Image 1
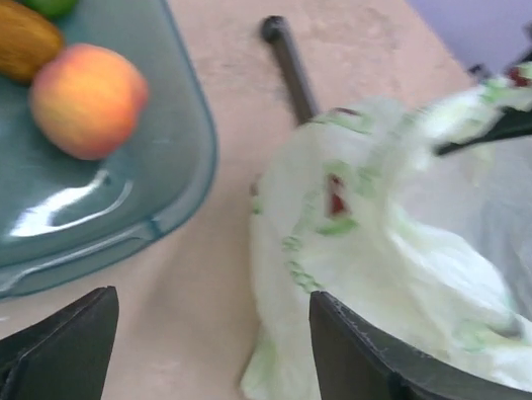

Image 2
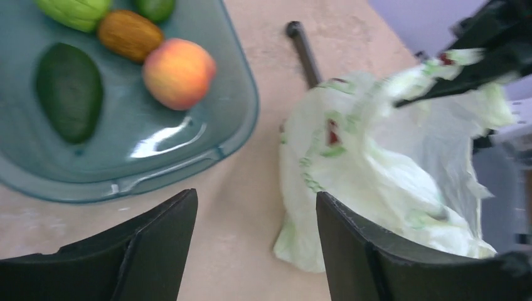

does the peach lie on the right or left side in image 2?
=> Left.
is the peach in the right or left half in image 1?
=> Left.
